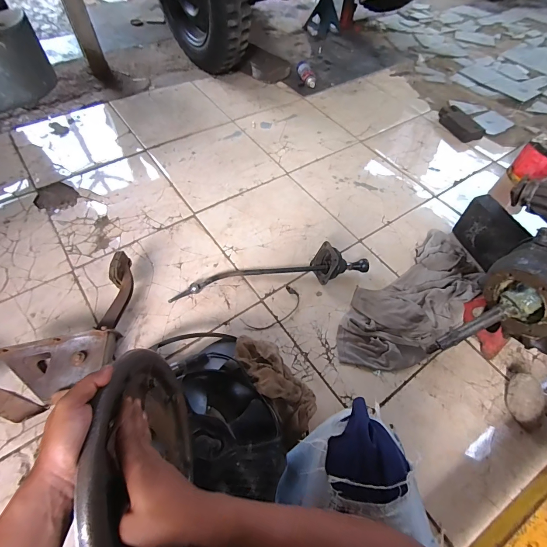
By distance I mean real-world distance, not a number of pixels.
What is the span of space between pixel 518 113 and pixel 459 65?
0.426 m

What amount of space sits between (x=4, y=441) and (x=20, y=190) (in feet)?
2.592

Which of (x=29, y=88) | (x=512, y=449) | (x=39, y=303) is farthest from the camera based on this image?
(x=39, y=303)

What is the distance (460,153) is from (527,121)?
0.444m

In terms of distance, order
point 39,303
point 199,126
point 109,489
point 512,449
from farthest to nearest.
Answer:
point 199,126 > point 39,303 > point 512,449 > point 109,489

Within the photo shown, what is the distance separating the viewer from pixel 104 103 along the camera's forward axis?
4.299 ft

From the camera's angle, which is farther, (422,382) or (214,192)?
(214,192)

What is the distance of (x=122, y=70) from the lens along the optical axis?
140.8 centimetres

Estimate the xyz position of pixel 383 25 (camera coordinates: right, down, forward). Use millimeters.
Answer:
(651, -1465, 1859)

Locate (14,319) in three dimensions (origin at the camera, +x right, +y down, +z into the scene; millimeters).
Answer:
(-657, 116, 798)

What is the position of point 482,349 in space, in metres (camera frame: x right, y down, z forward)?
(0.562, 0.205, 0.847)

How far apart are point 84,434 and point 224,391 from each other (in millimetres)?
414

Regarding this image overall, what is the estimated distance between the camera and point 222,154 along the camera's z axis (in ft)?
3.946

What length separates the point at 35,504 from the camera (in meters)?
0.264

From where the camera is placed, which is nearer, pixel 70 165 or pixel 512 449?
pixel 512 449

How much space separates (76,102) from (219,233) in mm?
898

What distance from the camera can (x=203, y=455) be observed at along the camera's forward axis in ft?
1.847

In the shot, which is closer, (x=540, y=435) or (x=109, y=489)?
(x=109, y=489)

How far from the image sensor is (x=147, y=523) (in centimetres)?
29.7

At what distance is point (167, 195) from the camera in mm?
1088

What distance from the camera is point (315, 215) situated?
1.092m

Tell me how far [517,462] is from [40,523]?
895 millimetres

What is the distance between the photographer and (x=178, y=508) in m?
0.300
